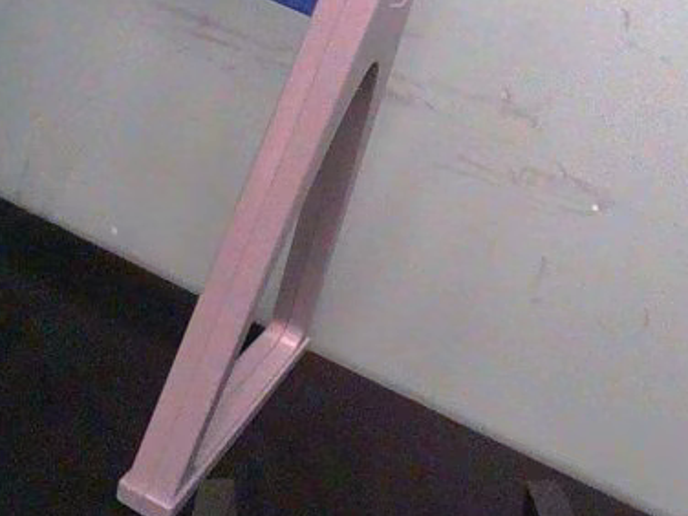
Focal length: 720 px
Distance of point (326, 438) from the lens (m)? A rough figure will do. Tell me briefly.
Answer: Estimated at 0.38 m.
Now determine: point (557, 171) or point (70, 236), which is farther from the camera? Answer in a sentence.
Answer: The more distant is point (70, 236).
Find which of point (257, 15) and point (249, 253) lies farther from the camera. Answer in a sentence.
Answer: I think point (257, 15).
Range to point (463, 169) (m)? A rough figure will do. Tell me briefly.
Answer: Maybe 0.39 m.
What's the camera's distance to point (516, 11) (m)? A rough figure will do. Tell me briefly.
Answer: Roughly 0.36 m.
